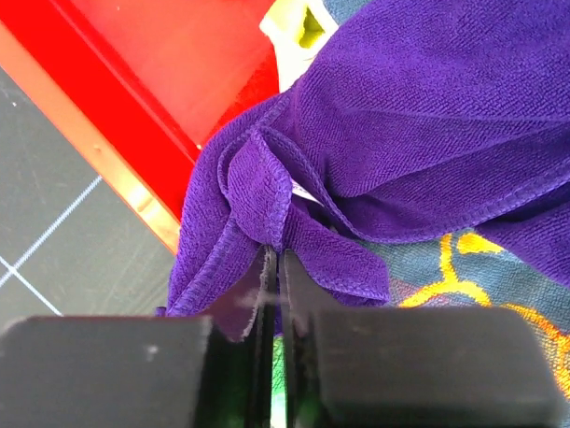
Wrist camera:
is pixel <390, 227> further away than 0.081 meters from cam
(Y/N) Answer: Y
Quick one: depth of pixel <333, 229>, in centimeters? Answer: Approximately 17.9 centimeters
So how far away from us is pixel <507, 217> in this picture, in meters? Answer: Approximately 0.145 meters
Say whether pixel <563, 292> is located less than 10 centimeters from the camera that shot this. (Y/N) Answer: N
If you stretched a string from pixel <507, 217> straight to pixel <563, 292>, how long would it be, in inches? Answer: Approximately 1.9 inches
